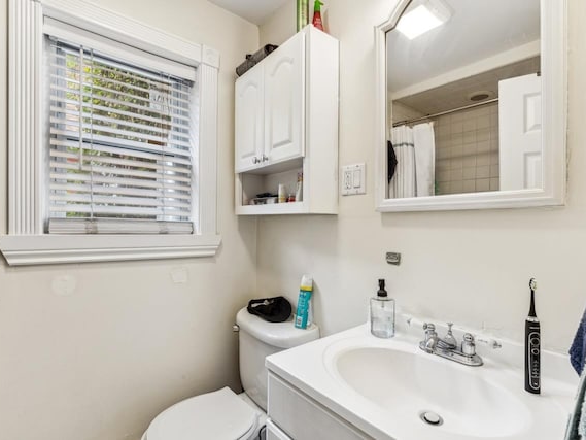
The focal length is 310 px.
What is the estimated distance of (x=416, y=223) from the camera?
3.31 feet

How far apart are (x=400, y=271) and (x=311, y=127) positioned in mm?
620

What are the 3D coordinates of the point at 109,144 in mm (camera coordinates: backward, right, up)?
(-1328, -777, 319)

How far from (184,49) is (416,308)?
1.48 metres

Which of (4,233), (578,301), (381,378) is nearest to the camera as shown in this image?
(578,301)

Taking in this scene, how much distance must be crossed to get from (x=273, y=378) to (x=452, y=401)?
47 cm

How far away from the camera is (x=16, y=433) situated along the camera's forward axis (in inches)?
43.4

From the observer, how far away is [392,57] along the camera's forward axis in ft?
3.55

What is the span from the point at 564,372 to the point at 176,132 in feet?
5.35

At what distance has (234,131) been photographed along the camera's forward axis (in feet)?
5.28

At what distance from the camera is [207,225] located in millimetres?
1517

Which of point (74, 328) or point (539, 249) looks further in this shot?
point (74, 328)

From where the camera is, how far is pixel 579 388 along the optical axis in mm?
455

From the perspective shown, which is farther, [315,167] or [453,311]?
[315,167]

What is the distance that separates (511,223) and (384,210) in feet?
1.22

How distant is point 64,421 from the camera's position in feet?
3.88

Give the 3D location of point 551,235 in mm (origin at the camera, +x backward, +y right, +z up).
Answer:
(-744, 629, -38)

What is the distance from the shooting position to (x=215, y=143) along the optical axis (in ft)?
5.06

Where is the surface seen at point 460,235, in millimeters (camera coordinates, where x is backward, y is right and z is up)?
(-904, 494, -45)

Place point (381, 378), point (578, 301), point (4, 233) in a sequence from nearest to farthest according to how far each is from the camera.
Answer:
point (578, 301)
point (381, 378)
point (4, 233)

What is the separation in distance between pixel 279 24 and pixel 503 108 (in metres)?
1.21

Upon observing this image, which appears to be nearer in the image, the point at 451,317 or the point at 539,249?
the point at 539,249

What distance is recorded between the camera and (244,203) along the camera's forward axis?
63.4 inches
